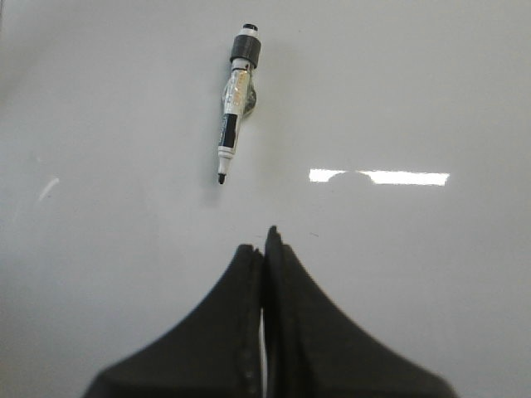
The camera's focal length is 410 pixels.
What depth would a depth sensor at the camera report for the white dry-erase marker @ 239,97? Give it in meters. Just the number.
0.340
